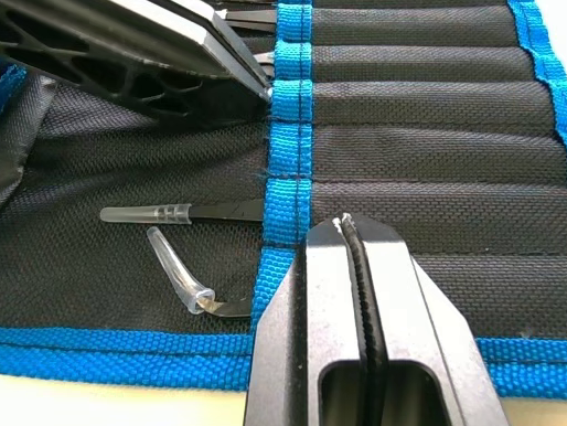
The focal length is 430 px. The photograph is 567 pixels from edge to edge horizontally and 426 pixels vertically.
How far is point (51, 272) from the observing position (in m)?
0.111

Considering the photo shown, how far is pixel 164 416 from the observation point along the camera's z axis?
0.094 metres

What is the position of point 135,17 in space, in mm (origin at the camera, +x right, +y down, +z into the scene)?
(-34, -46, 100)

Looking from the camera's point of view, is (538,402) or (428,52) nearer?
(538,402)

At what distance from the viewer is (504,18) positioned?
146 mm

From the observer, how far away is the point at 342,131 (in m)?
0.124

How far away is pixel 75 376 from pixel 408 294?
0.076 m

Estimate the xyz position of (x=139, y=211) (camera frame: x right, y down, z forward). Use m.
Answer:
(-0.039, -0.001, 0.119)

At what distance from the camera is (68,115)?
13.4 cm

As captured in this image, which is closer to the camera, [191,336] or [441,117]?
[191,336]

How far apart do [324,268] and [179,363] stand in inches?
1.83

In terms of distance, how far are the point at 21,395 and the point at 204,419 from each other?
0.140 ft

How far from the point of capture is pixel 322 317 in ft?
0.203

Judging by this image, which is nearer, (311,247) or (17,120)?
(311,247)

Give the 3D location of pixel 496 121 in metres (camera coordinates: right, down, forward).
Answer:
(0.063, -0.027, 0.123)

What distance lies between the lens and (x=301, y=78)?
0.132 metres

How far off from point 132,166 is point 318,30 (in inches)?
2.99

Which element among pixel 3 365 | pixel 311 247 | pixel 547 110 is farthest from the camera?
pixel 547 110

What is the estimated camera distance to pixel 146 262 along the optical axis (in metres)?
0.112

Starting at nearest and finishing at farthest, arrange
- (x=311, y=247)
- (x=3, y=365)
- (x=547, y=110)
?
(x=311, y=247) → (x=3, y=365) → (x=547, y=110)

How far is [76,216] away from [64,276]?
0.018m

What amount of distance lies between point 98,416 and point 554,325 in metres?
0.102

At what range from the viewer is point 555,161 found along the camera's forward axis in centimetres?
11.5
